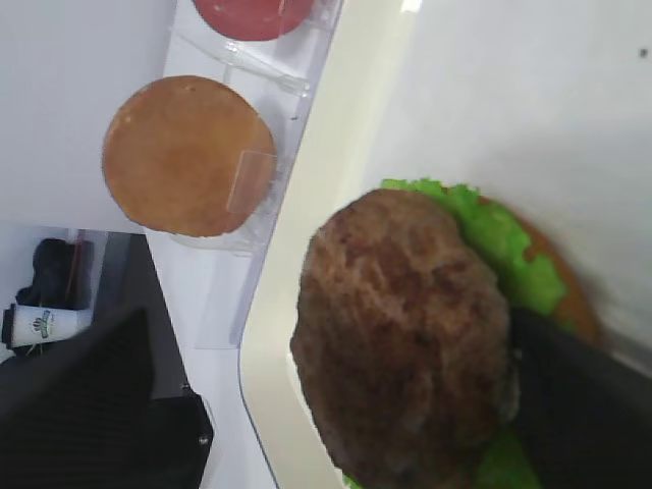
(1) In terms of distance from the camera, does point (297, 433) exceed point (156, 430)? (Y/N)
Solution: N
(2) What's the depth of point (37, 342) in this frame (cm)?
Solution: Approximately 102.2 cm
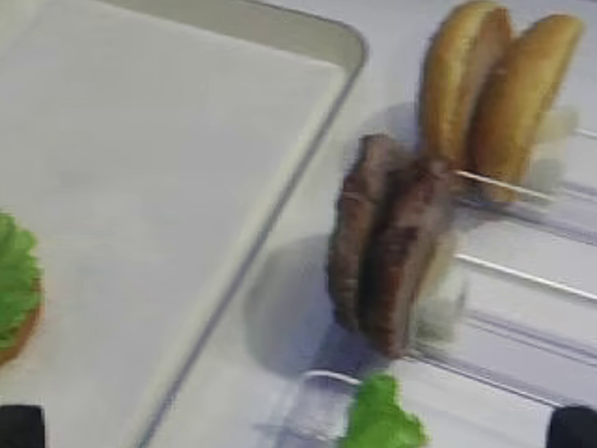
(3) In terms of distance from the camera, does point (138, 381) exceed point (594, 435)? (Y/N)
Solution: Y
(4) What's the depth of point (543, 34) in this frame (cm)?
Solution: Approximately 42.6 cm
